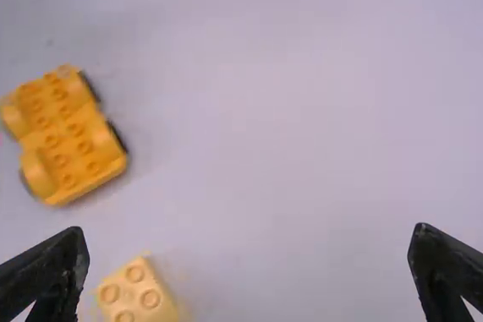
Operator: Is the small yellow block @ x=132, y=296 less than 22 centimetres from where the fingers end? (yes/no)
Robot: Yes
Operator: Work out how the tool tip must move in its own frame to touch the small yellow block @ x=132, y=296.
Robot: Left: 6.4 centimetres, down: 9.3 centimetres, forward: 5.1 centimetres
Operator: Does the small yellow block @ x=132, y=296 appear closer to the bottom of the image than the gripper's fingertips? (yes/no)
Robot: Yes
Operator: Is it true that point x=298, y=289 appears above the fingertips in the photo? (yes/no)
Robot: No
